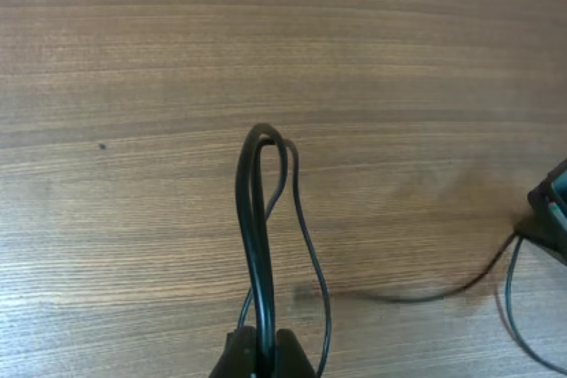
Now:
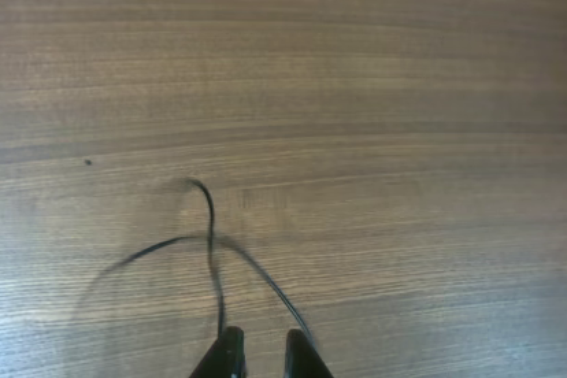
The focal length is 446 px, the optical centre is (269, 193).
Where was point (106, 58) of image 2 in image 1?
[120, 42]
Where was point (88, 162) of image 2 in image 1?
[102, 146]
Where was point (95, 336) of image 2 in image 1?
[108, 319]
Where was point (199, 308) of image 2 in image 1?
[212, 294]
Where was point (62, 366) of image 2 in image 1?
[76, 348]
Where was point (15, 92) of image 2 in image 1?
[31, 75]
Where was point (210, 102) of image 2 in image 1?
[224, 87]
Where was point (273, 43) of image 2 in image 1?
[289, 28]
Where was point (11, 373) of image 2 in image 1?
[26, 353]
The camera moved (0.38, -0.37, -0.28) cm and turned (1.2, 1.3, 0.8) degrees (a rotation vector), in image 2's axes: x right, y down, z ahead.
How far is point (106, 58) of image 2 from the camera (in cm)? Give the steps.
Same point in image 1: (120, 42)
Lens distortion: small
With the camera's turn undone = (120, 42) rotated by (-1.2, -1.3, -0.8) degrees = (108, 53)
Disparity in y = 53 - 58 = -5 px, too small to triangulate
Depth by eye: about 40.6 cm
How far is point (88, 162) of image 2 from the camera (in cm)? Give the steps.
Same point in image 1: (102, 146)
Lens distortion: small
With the camera's turn undone = (102, 146) rotated by (-1.2, -1.3, -0.8) degrees = (90, 157)
Disparity in y = 157 - 162 = -5 px, too small to triangulate
Depth by eye: about 36.6 cm
